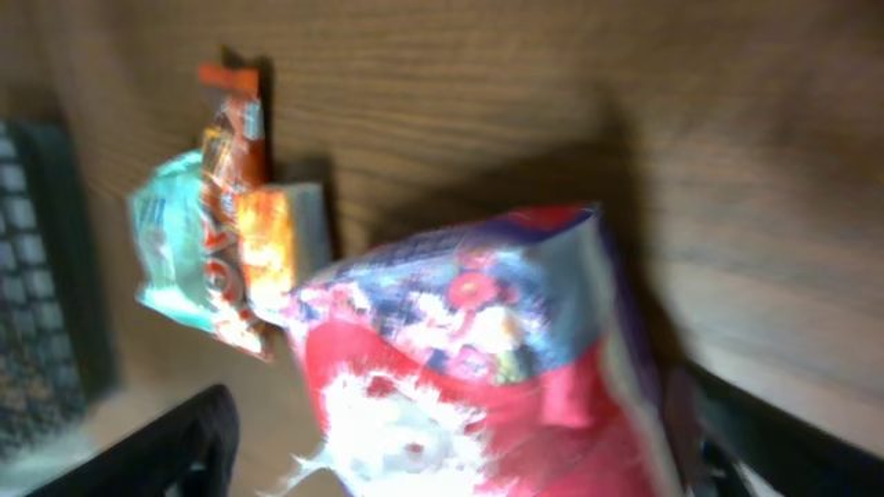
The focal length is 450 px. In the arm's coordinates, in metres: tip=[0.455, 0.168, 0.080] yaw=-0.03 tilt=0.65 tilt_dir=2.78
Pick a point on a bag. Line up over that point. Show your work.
Bag: pixel (482, 361)
Spot straight below the gripper: (505, 356)
Offset right in the picture ≈ -0.006 m
Offset up in the picture ≈ -0.002 m
Picture right, in the arm's axes = (cos(yaw), sin(yaw)) = (cos(-0.03), sin(-0.03)) = (1.000, -0.030)
Picture up, in the arm's axes = (-sin(yaw), cos(yaw)) = (0.030, 1.000)
Move = offset right × picture right + offset up × picture up = -0.006 × (1.000, -0.030) + (-0.002) × (0.030, 1.000) = (-0.006, -0.002) m
Target = tip + move = (0.455, 0.168) + (-0.006, -0.002) = (0.449, 0.166) m
Length of the move = √((-0.006)² + (-0.002)²) = 0.006 m
Already lined up (within 0.02 m)? 0.006 < 0.02, so yes
